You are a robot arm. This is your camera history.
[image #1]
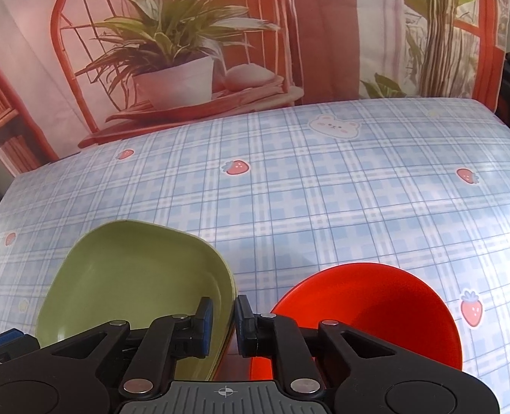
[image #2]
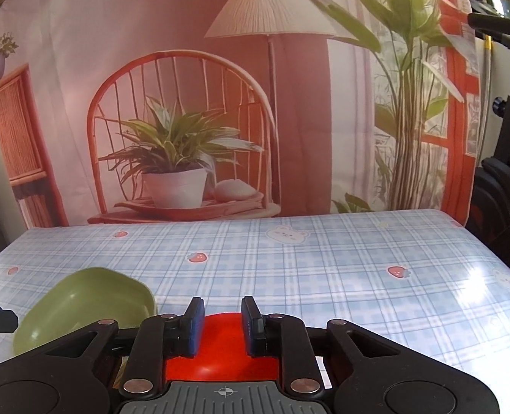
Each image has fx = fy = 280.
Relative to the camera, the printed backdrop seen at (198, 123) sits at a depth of fifty-three centimetres.
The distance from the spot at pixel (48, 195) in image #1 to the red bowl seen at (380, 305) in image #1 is forty-six centimetres.
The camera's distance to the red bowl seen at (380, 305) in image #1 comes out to sixteen centimetres.
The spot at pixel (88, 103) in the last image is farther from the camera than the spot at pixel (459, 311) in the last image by twenty-seven centimetres.
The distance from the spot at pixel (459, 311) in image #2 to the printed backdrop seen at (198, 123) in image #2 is fifty-three centimetres.
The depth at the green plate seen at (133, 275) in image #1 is sixteen centimetres.
